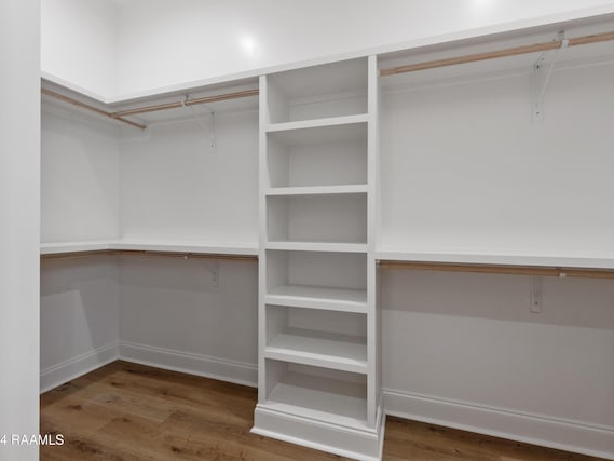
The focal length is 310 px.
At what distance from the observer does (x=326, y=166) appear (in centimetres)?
192

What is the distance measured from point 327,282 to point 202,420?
1.06m

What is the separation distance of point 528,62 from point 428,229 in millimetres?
952

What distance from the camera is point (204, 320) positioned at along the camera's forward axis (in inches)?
89.6

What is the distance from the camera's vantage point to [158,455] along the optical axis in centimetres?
150

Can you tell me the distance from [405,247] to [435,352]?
62 centimetres

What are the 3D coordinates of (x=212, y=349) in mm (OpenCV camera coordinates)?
(-692, 866, 2249)

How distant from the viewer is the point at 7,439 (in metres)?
0.68

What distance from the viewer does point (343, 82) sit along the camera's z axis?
1.76 metres

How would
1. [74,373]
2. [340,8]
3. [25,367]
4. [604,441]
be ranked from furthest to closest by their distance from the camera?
[74,373] > [340,8] > [604,441] > [25,367]

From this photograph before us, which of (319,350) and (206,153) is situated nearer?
(319,350)

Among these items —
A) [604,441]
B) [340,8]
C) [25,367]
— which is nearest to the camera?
[25,367]

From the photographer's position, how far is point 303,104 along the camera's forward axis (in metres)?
1.96

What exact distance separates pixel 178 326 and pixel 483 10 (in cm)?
283

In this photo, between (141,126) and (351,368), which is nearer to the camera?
(351,368)

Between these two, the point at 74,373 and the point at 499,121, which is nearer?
the point at 499,121

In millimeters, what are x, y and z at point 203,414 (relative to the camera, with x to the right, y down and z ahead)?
(-608, 1078, 1811)

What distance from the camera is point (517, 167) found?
1590 millimetres

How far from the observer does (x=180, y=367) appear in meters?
2.34

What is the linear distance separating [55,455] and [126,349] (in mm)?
1053

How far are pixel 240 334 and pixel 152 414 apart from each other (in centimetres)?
66

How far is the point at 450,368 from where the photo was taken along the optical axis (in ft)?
5.61

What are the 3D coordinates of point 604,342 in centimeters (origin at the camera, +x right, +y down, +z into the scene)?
(146, 55, 147)
